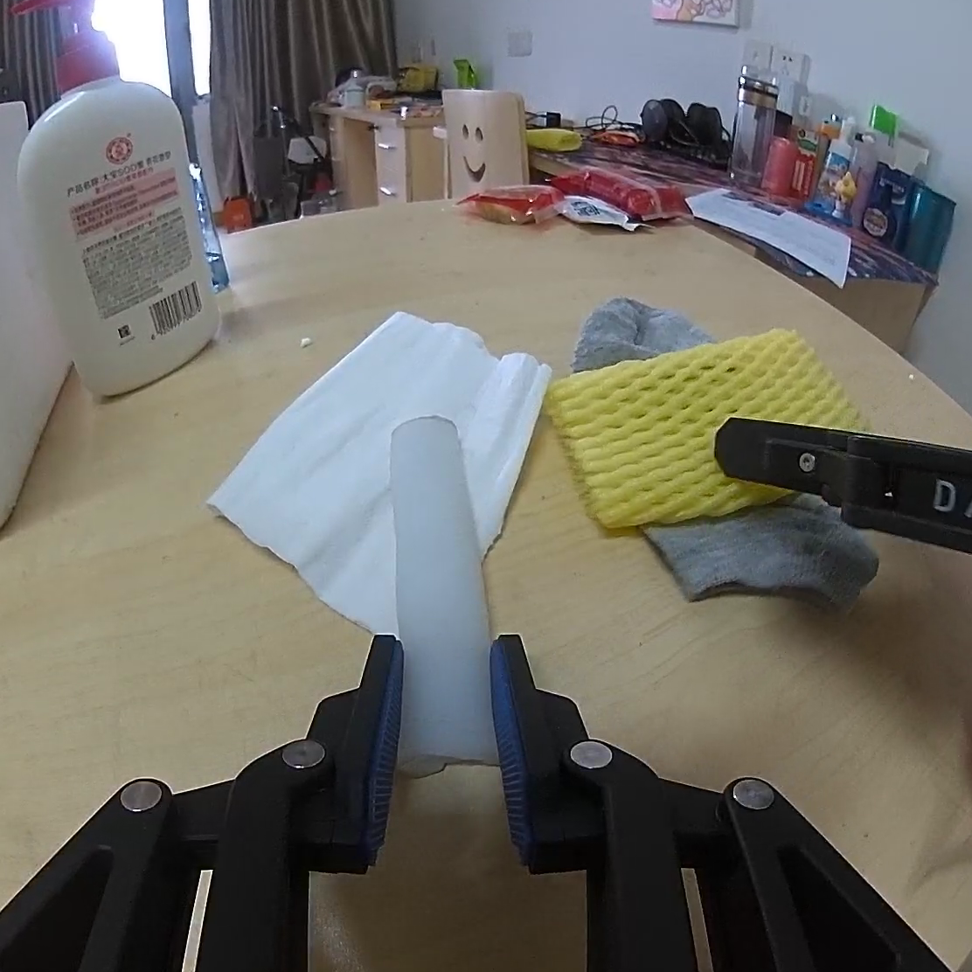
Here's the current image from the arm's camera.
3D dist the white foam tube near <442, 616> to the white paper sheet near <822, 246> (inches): 25.0
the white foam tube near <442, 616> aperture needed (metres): 0.022
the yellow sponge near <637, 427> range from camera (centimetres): 16.0
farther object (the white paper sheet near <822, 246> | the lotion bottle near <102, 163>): white paper sheet
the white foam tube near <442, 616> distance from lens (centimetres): 13.0
